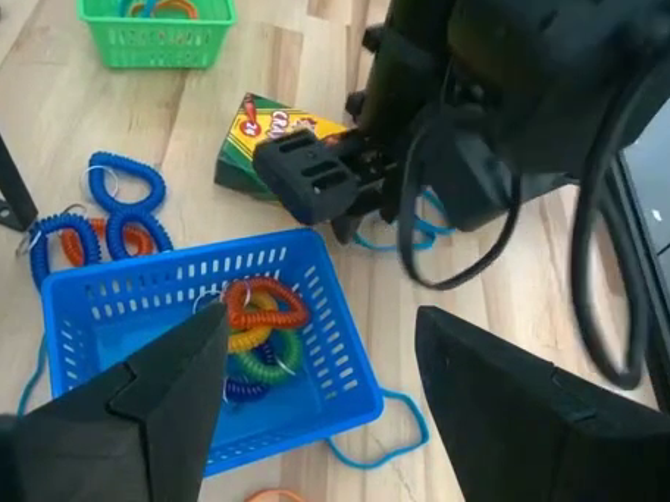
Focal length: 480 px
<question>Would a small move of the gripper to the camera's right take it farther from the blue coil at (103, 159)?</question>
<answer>yes</answer>
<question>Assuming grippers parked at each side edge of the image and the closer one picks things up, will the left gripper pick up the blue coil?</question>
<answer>yes</answer>
